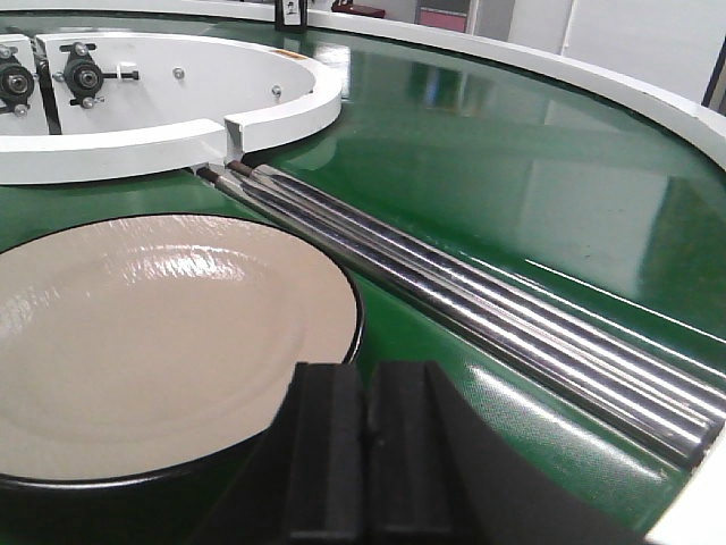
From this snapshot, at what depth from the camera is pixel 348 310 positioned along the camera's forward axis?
0.31 metres

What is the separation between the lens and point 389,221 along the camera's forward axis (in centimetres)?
52.4

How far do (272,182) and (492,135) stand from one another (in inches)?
13.49

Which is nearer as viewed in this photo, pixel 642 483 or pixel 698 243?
pixel 642 483

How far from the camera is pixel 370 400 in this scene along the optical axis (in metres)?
0.10

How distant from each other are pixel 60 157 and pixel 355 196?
0.890ft

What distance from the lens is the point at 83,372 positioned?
0.29 meters

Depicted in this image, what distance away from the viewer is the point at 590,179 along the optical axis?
2.118ft

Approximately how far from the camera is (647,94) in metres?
0.91

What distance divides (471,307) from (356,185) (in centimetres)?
23.2

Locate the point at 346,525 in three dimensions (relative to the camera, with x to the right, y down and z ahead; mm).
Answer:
(-2, 34, 73)

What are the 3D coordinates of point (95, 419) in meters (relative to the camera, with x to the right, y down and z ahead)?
(-0.122, 0.074, 0.261)

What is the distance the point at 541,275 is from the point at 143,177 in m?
0.39

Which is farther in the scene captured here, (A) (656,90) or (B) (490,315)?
(A) (656,90)

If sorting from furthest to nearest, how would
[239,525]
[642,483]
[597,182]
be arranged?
[597,182], [642,483], [239,525]

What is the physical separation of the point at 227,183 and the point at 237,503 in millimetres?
522

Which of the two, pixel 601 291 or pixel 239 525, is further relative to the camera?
pixel 601 291

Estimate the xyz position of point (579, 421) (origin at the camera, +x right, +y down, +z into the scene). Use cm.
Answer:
(12.1, 9.1, 31.5)

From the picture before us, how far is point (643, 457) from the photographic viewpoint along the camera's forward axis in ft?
0.97

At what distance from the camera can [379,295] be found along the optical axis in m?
0.41

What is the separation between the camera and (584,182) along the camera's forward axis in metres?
0.64

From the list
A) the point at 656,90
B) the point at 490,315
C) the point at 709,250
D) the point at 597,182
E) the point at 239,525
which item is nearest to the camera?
the point at 239,525

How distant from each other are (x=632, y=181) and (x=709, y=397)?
37.2 centimetres
